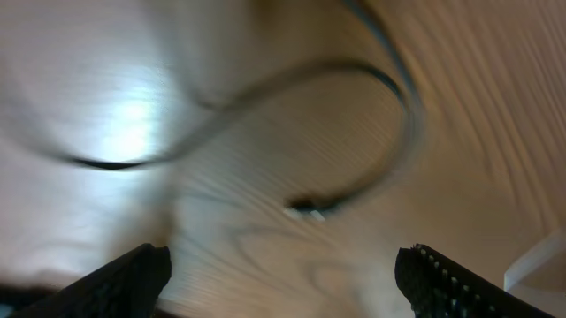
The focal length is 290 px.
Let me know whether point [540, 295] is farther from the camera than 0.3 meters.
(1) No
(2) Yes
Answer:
(2)
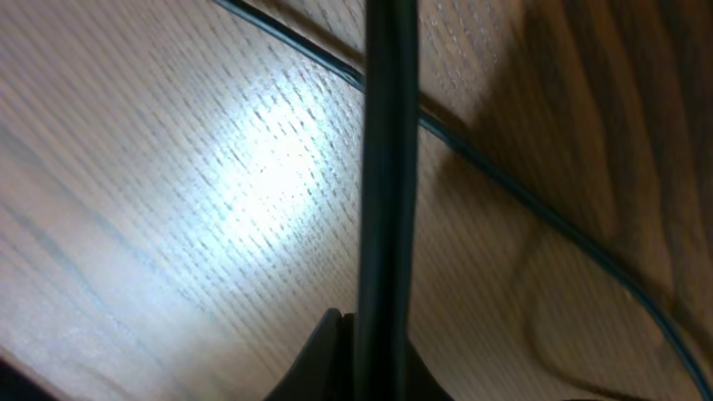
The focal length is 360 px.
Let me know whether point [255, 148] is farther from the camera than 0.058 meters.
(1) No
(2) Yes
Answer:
(2)
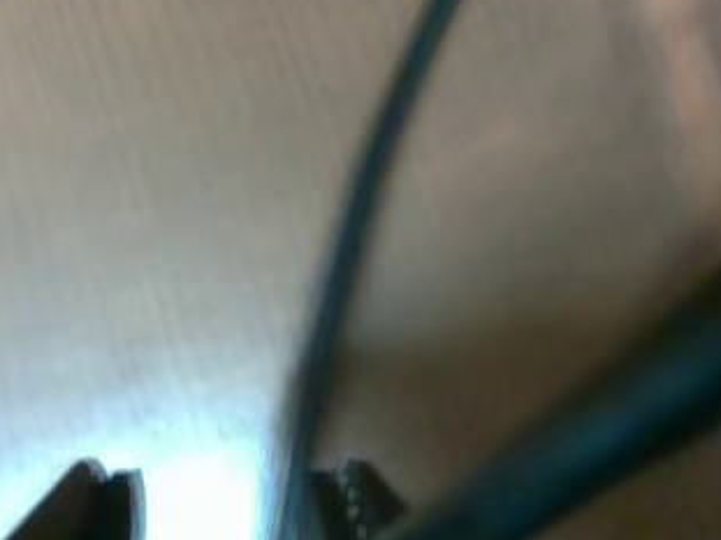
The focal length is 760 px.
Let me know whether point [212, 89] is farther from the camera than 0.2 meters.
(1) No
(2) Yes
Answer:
(1)
